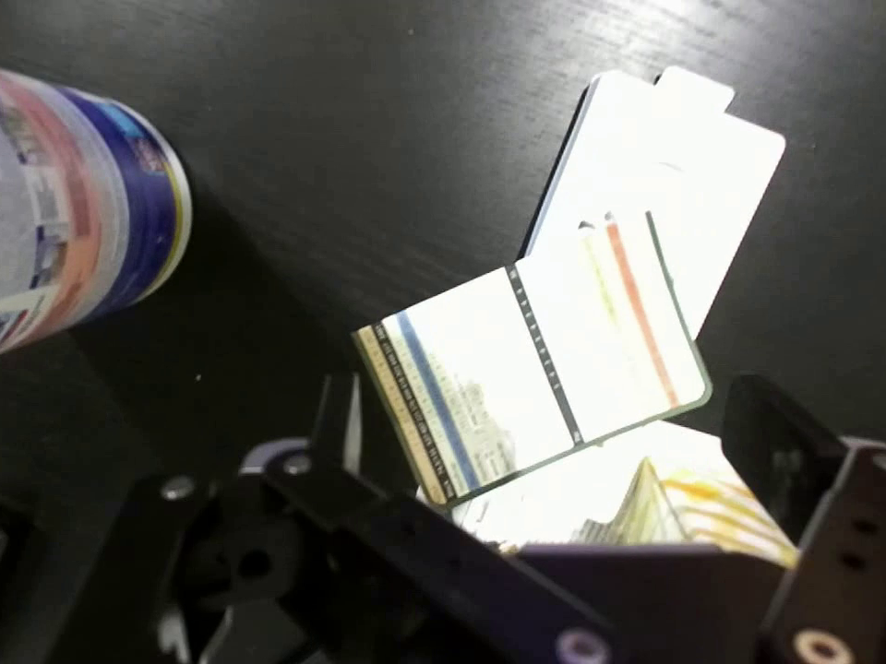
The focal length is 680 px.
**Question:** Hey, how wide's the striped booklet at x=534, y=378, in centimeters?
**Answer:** 10.0 centimeters

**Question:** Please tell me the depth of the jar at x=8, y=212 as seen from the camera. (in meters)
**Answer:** 0.196 meters

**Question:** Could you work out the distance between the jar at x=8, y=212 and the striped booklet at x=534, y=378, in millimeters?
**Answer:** 233 millimeters

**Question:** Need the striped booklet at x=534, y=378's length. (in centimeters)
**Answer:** 15.1 centimeters

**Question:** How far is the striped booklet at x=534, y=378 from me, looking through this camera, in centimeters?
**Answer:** 33.8 centimeters

